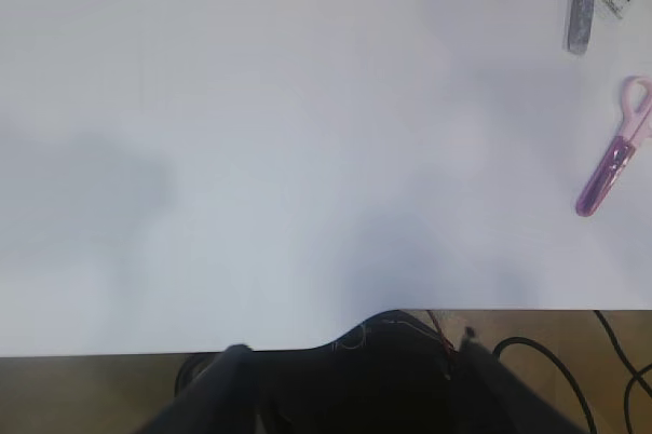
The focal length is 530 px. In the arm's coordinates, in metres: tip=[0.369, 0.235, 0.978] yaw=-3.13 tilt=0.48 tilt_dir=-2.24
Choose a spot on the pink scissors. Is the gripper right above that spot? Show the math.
Pink scissors: pixel (634, 130)
Going straight down, the gripper lands at: (242, 292)
Offset right in the picture ≈ 0.299 m
Offset up in the picture ≈ 0.121 m
Picture right, in the arm's axes = (cos(yaw), sin(yaw)) = (cos(-3.13), sin(-3.13)) = (-1.000, -0.012)
Picture up, in the arm's axes = (-sin(yaw), cos(yaw)) = (0.012, -1.000)
Move = offset right * picture right + offset up * picture up = 0.299 * (-1.000, -0.012) + 0.121 * (0.012, -1.000) = (-0.298, -0.125) m
Goal = tip + move = (0.369, 0.235) + (-0.298, -0.125) = (0.071, 0.110) m
Distance to move = sqrt((-0.298)^2 + (-0.125)^2) = 0.323 m
Lined up (within 0.02 m)? 0.323 >= 0.02, so no
